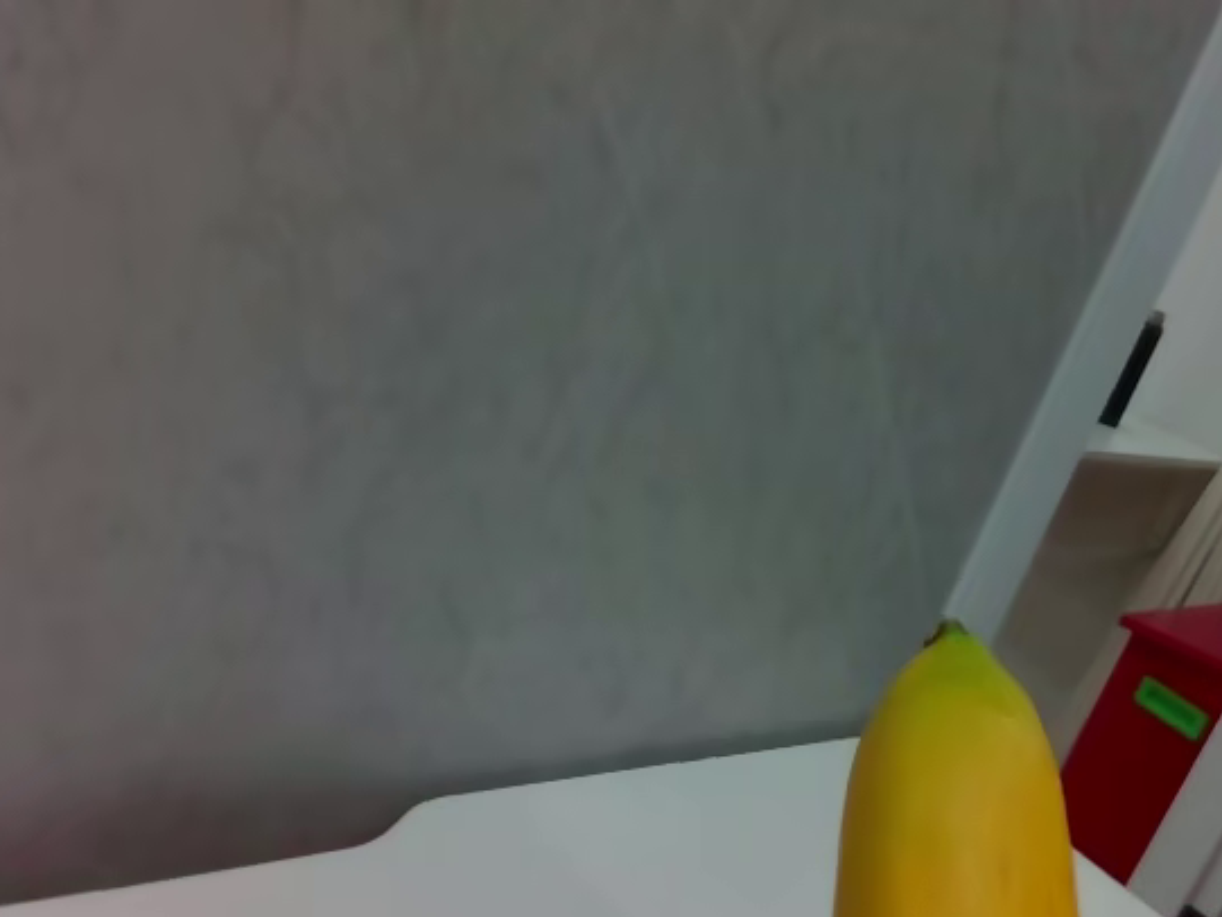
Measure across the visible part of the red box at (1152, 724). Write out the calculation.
Physical size ≈ 14.0 cm
Opposite edges: (1100, 695), (1201, 752)
Apparent size = √((1201 - 1100)² + (752 - 695)²) = 116 px
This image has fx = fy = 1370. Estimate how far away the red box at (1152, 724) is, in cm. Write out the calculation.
Depth = focal length × physical size / apparent size = 1370 × 14.0 / 116 = 165.3 cm
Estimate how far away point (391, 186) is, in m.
0.47
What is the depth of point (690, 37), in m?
0.52
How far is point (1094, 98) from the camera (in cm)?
67.5
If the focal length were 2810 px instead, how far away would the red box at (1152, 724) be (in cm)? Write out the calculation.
Depth = focal length × physical size / apparent size = 2810 × 14.0 / 116 = 339.1 cm
